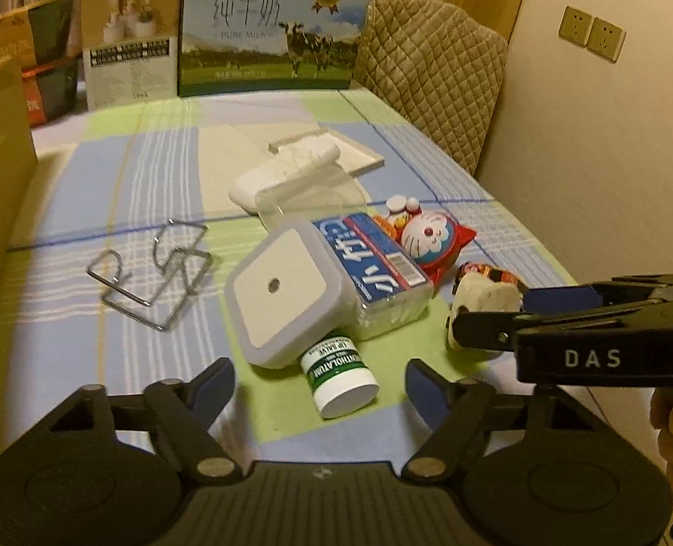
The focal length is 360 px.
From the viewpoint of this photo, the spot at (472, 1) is 24.0 inches away.
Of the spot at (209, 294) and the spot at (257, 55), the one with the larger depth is the spot at (257, 55).
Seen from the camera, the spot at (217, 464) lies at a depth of 2.4 inches.
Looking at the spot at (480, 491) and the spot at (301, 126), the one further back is the spot at (301, 126).
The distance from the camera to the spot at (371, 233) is 9.3 inches.
